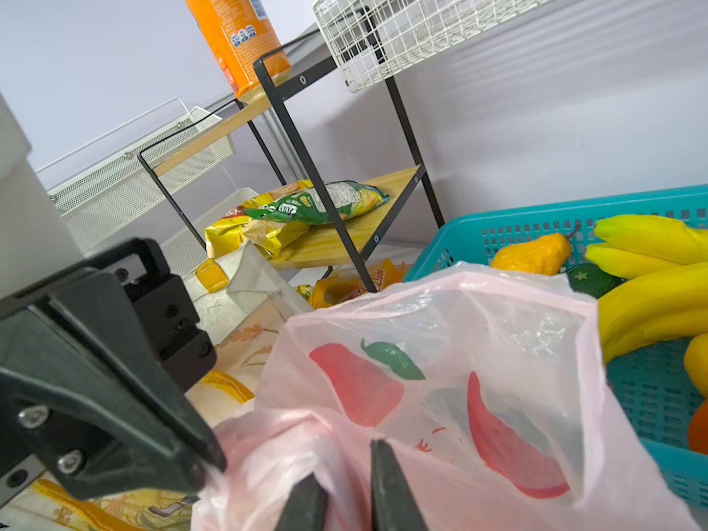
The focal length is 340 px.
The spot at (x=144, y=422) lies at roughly 4 in from the camera.
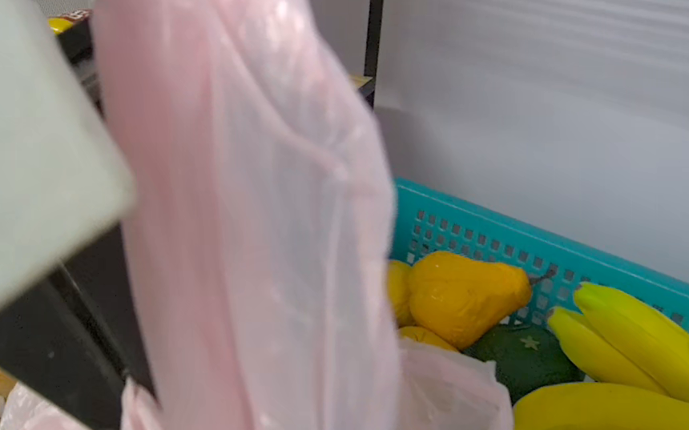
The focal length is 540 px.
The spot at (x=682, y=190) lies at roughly 18 in from the camera.
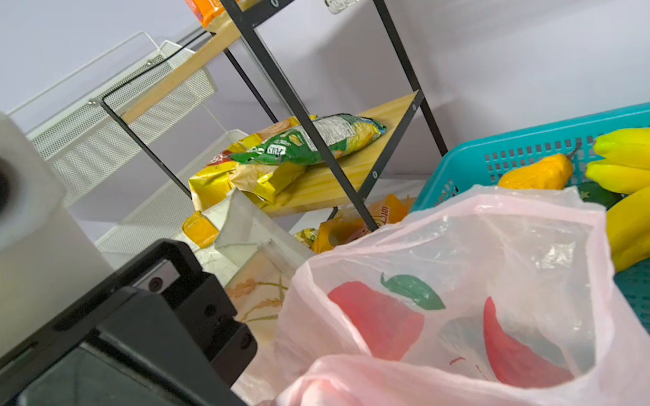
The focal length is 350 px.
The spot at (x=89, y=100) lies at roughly 27 in from the camera.
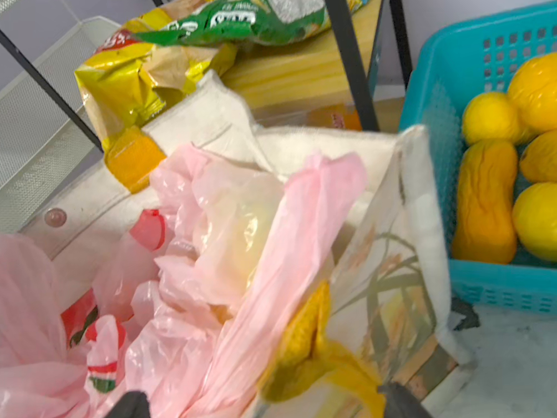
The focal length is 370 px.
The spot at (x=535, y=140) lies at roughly 13 in from the camera.
